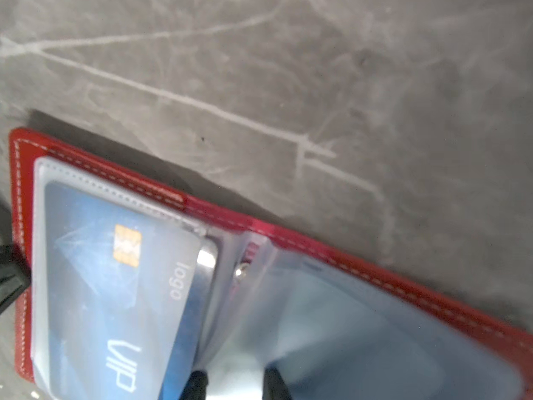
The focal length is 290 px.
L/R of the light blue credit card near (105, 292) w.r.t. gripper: left
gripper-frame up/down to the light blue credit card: up: 1.0 in
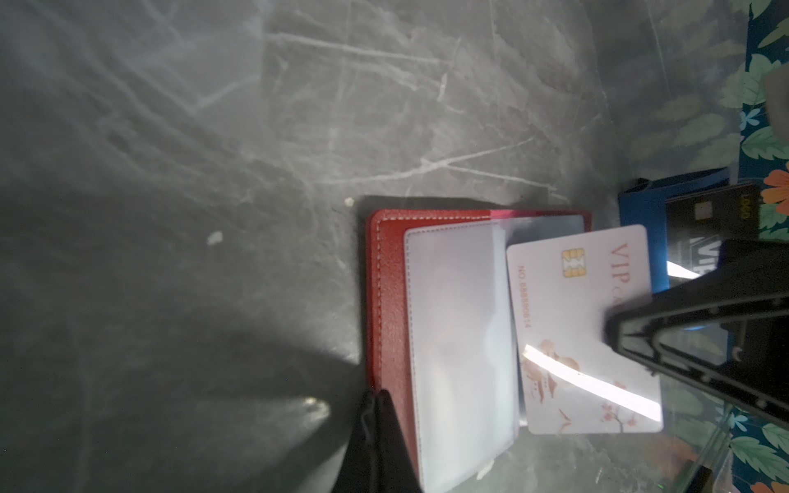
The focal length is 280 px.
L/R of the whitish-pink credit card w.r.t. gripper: right
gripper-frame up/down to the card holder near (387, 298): up: 1.2 in
